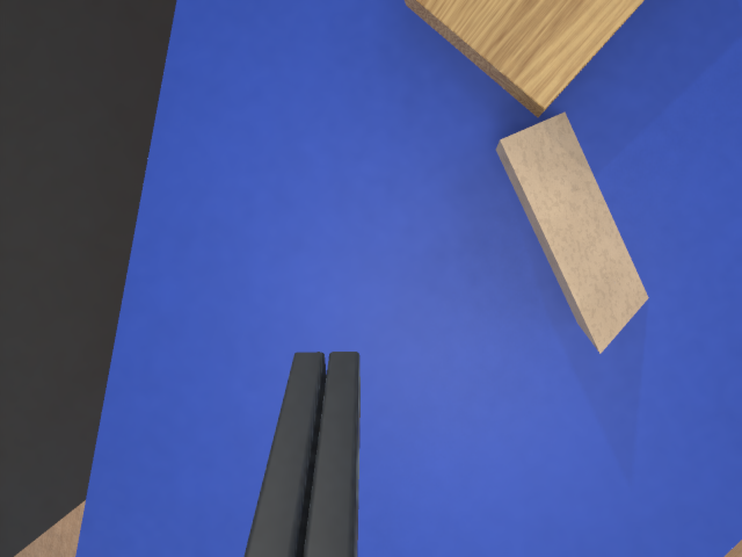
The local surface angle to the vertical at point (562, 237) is 41 deg.
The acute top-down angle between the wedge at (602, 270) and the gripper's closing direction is 62 deg.
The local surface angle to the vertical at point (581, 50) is 90 deg.
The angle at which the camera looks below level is 69 deg.
